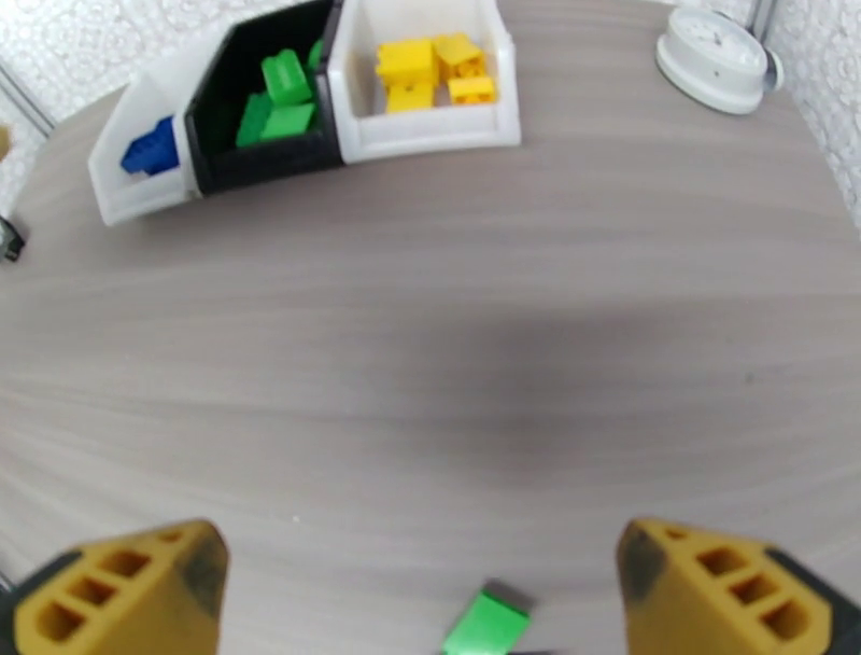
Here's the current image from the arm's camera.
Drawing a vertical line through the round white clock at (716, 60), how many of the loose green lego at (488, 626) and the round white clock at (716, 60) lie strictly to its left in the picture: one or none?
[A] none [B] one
B
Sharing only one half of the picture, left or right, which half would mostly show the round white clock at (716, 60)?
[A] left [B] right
B
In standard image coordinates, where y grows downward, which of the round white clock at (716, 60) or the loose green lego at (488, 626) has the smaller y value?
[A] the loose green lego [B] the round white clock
B
